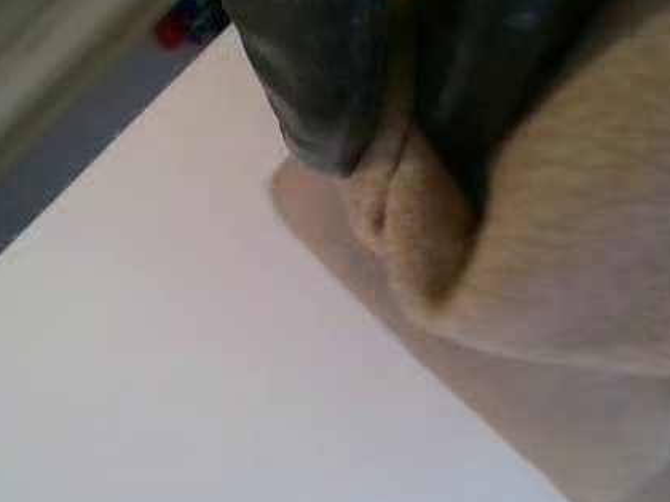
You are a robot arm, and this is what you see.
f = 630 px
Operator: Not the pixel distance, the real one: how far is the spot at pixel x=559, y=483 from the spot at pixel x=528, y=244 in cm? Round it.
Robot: 94
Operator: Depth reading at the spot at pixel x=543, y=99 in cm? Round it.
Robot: 7
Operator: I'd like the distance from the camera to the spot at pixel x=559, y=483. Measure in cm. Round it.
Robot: 91
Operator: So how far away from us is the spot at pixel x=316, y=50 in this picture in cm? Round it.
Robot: 6
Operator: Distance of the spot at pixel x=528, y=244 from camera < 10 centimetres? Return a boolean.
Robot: True
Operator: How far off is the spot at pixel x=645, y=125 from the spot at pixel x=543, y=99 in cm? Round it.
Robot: 1
